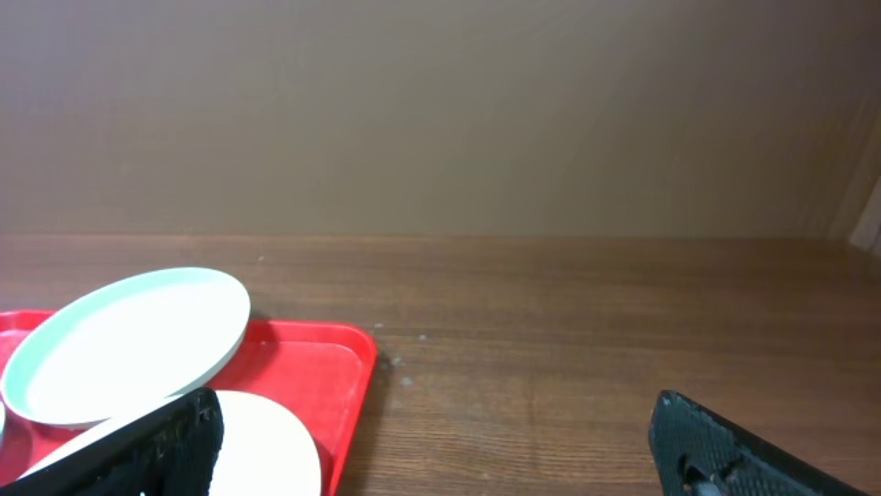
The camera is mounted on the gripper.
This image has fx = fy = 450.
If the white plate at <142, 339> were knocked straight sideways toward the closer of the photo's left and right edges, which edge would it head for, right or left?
Left
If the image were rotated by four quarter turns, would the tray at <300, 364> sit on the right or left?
Left
